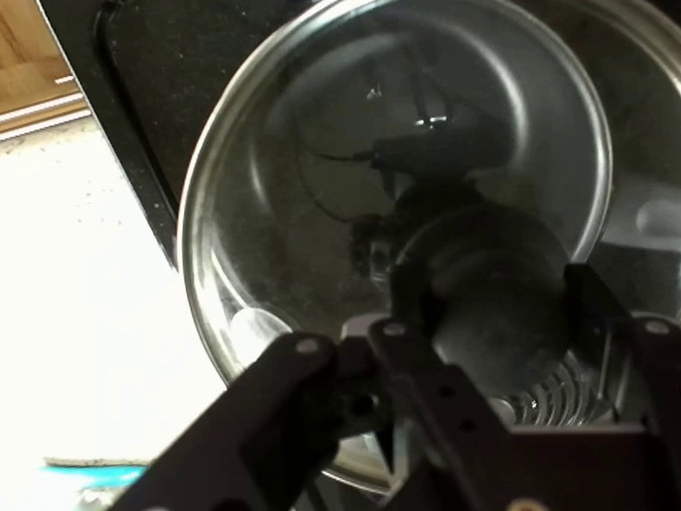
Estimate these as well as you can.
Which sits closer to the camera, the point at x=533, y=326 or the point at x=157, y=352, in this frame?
point at x=533, y=326
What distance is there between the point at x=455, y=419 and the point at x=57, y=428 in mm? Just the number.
506
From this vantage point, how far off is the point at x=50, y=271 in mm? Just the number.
442
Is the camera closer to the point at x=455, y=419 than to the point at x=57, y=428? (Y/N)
Y
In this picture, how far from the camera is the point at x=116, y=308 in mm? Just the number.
457
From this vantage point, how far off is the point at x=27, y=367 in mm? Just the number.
481
